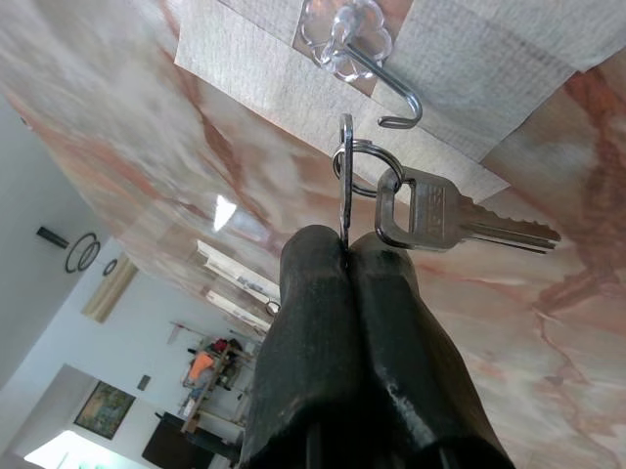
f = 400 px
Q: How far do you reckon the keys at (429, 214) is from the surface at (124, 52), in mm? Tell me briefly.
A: 134mm or so.
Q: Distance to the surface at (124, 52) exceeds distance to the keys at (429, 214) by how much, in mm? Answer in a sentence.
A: The surface at (124, 52) is 55mm farther back.
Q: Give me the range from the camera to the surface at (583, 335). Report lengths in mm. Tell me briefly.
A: Roughly 175mm.
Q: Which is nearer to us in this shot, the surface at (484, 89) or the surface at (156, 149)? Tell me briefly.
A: Looks like the surface at (484, 89).
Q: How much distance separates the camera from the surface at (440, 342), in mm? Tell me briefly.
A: 64mm from the camera.
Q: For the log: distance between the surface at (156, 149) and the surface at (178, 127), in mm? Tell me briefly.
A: Around 42mm.
